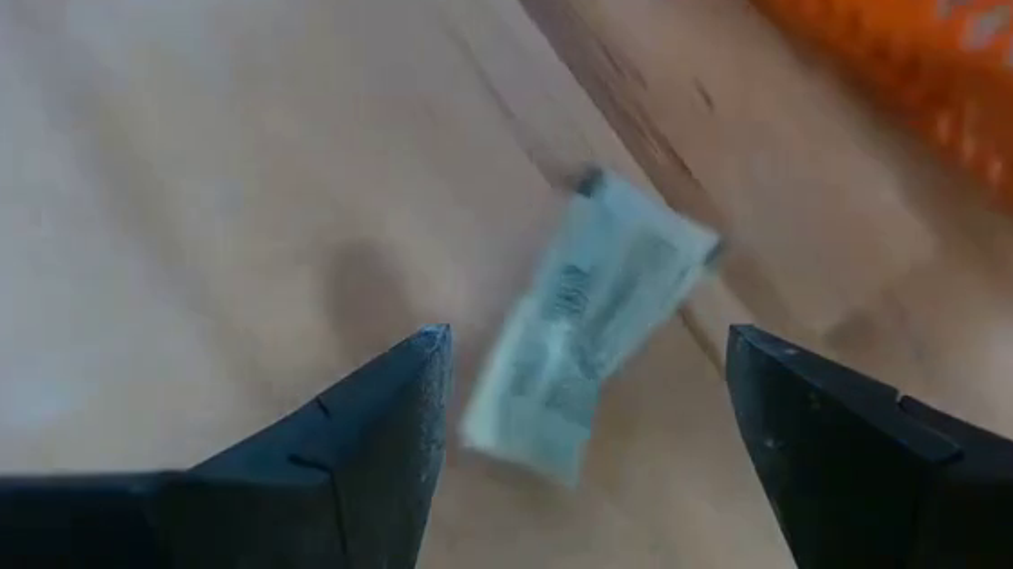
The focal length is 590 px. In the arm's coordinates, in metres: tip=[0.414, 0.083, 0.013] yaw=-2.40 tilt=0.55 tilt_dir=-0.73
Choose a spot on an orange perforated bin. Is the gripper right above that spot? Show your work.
Orange perforated bin: pixel (952, 6)
Where the gripper would land: (592, 346)
Error right in the image ≈ 0.074 m
Error up in the image ≈ 0.069 m
Image right, in the arm's axes = (cos(yaw), sin(yaw)) = (cos(-2.40), sin(-2.40)) = (-0.737, -0.675)
Image up, in the arm's axes = (-sin(yaw), cos(yaw)) = (0.675, -0.737)
Move = error right × image right + error up × image up = 0.074 × (-0.737, -0.675) + 0.069 × (0.675, -0.737) = (-0.008, -0.101) m
New position = tip + move = (0.414, 0.083) + (-0.008, -0.101) = (0.406, -0.018) m
Length of the move = √((-0.008)² + (-0.101)²) = 0.101 m
Lined up (within 0.02 m)? 0.101 ≥ 0.02, so no
